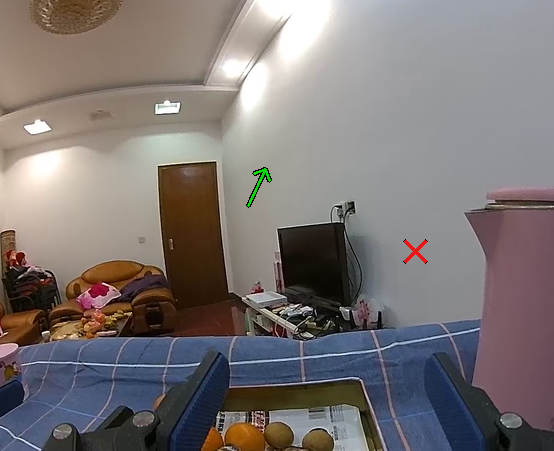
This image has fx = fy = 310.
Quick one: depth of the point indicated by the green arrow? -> It's about 297.1cm away.
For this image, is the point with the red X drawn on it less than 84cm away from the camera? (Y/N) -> N
